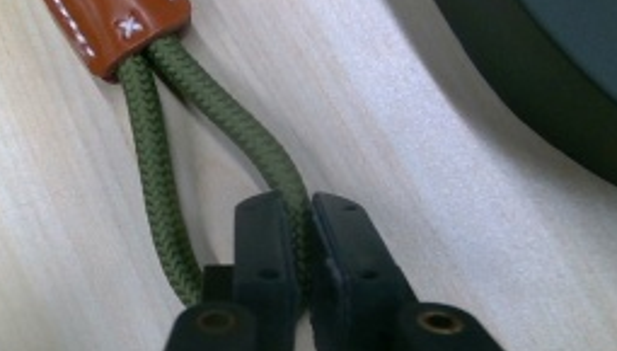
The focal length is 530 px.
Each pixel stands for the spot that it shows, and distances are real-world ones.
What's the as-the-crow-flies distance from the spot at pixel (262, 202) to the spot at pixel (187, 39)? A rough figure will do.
about 48 millimeters
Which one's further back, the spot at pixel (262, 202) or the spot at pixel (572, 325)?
the spot at pixel (572, 325)
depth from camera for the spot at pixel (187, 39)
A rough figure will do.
about 118 millimeters
